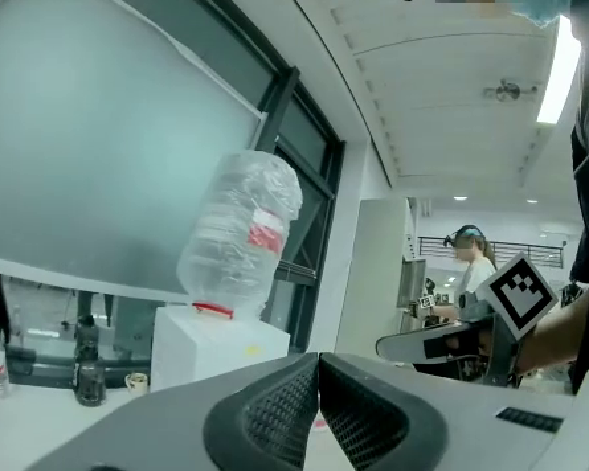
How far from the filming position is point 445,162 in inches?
92.86

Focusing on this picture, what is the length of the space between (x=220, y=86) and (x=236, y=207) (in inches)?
44.05

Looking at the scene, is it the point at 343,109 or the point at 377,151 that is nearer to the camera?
the point at 343,109

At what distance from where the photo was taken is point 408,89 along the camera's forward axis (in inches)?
65.67

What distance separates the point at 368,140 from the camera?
6.969 feet

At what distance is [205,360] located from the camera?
1.339ft

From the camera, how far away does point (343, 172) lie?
2.116 m

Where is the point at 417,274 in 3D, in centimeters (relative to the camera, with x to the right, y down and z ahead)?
(116.5, 35.7, 165.6)

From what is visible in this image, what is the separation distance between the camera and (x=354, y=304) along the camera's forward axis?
5.339ft

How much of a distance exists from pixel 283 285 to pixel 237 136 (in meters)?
1.262

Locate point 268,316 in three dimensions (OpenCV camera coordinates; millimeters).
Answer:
(-241, 705, 1652)

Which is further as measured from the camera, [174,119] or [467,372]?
[174,119]

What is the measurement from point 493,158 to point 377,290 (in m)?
2.529

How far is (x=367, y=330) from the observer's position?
4.911ft

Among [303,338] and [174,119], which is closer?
[174,119]

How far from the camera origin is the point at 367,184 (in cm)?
207.6

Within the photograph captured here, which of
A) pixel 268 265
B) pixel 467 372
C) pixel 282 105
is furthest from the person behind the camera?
pixel 282 105

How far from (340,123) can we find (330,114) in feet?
0.523

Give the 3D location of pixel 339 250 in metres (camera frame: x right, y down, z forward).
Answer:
(0.427, 0.142, 1.859)

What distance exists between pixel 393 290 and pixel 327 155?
5.334ft

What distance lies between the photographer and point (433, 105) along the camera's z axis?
170.4cm

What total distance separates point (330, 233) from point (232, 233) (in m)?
1.533

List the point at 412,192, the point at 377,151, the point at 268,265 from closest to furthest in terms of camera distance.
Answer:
the point at 268,265, the point at 377,151, the point at 412,192
